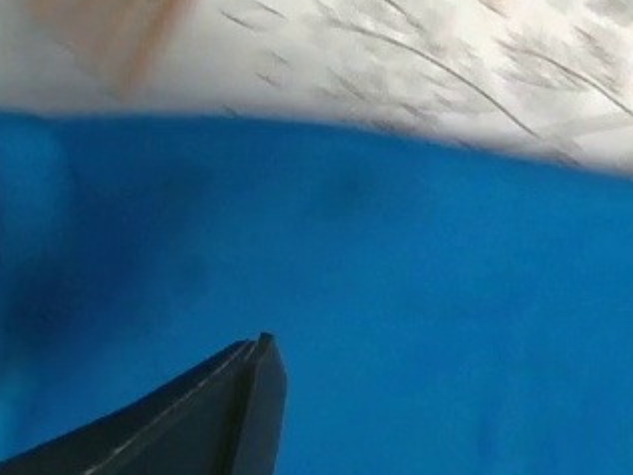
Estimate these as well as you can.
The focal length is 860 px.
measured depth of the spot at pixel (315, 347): 7.6 inches.
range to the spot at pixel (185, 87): 6.4 inches.
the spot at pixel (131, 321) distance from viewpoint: 6.6 inches.
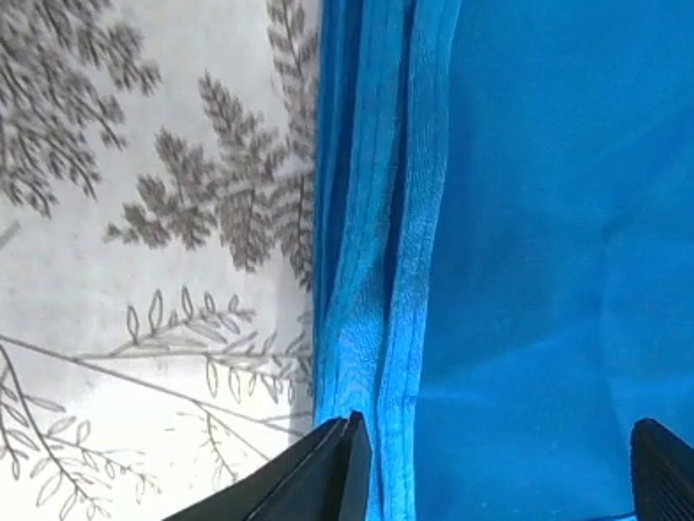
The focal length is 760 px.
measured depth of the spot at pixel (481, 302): 6.6 inches.
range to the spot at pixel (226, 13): 5.1 inches.
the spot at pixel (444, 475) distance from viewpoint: 7.6 inches.
